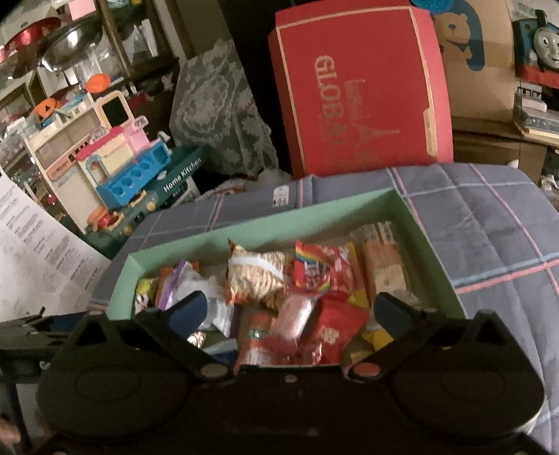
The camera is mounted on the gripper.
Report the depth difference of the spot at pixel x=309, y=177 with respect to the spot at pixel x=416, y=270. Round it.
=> by 0.21 m
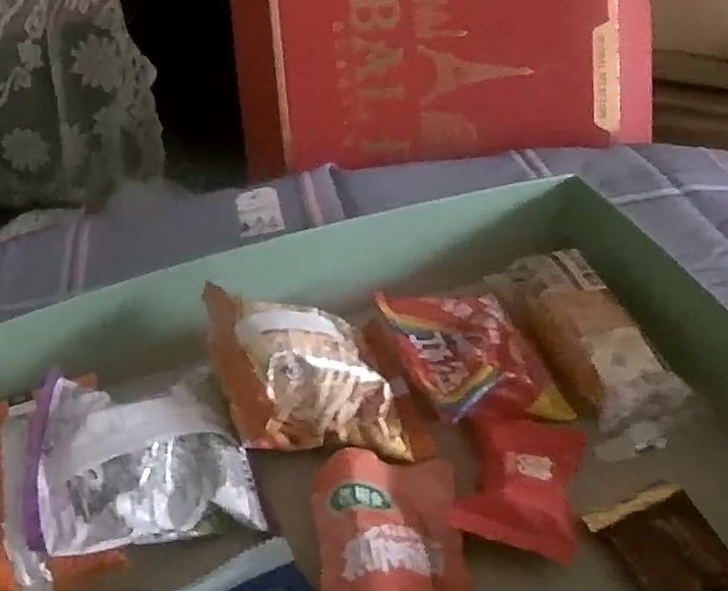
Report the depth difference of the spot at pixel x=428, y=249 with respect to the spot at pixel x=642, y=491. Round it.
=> by 0.09 m
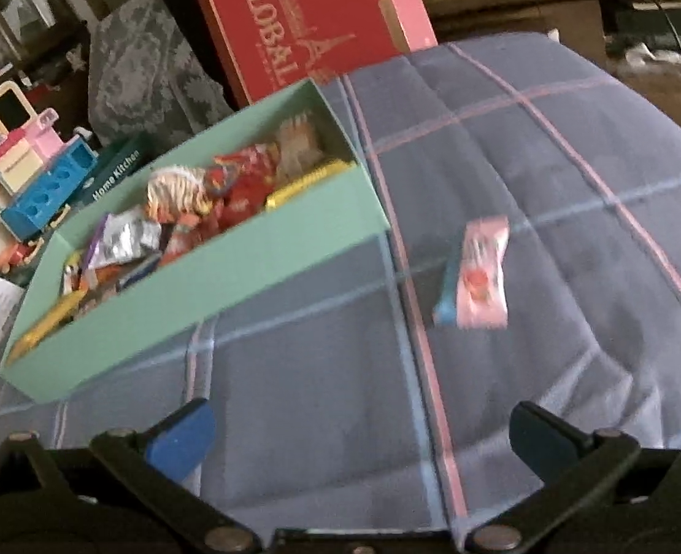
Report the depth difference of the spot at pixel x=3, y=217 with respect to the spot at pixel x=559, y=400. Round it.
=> by 0.64 m
